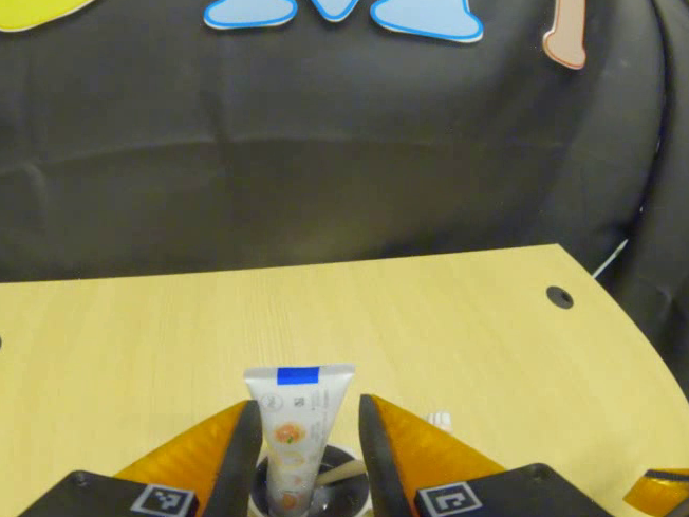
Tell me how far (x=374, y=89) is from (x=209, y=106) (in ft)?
0.806

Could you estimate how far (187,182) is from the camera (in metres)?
0.467

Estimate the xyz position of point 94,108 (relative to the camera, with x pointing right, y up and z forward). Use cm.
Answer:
(-35.7, 25.4, 34.2)

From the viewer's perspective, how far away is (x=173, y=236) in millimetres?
520

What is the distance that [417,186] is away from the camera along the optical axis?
58.8 cm

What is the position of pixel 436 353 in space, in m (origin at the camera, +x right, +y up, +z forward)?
(0.120, -0.136, 0.402)

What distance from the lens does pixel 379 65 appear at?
16.63 inches

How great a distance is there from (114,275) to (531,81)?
0.910 meters

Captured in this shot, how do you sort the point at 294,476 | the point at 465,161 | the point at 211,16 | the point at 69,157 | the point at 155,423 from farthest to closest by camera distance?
the point at 465,161 → the point at 69,157 → the point at 211,16 → the point at 155,423 → the point at 294,476

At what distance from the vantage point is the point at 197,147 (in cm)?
43.7

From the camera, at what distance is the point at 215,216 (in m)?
0.519

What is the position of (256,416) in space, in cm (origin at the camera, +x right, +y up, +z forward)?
(-3.7, -8.0, 13.1)

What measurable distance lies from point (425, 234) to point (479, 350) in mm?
327

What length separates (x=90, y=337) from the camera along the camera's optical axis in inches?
13.29

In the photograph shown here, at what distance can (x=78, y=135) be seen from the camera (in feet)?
1.173

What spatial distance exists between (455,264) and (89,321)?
597mm

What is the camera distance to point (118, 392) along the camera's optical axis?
11.20 inches

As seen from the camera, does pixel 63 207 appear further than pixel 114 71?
Yes

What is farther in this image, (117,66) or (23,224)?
(23,224)

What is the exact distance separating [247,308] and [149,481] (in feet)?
1.241

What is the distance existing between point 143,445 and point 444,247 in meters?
0.672

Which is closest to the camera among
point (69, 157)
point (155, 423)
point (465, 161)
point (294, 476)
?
point (294, 476)

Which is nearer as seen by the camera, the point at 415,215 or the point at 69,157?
the point at 69,157
